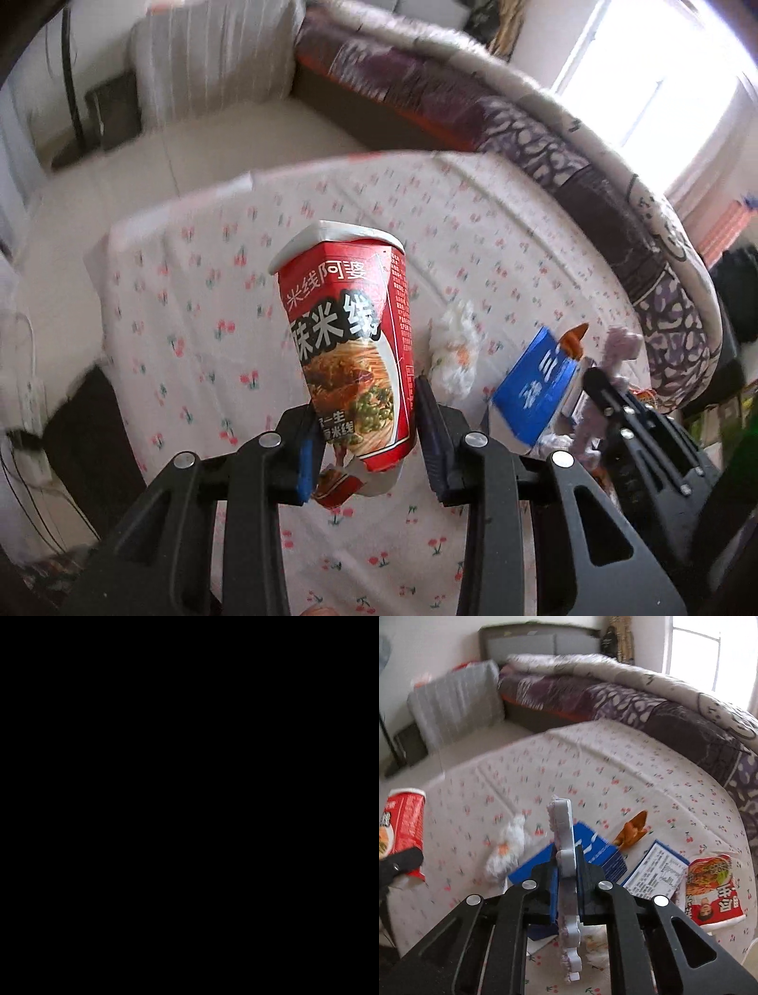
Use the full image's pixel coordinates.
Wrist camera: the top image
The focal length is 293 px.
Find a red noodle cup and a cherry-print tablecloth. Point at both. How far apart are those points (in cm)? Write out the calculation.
Red noodle cup: at (353, 342), depth ≈ 8.9 cm
Cherry-print tablecloth: at (213, 294), depth ≈ 21.2 cm
Difference across the image ≈ 12.7 cm
Depth difference = 21.2 − 8.9 = 12.3 cm
Distance = √(difference across the image² + depth difference²) = √(12.7² + 12.3²) = 17.7 cm
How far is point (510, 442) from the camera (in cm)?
18.0
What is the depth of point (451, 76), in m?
0.532
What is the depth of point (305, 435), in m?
0.079
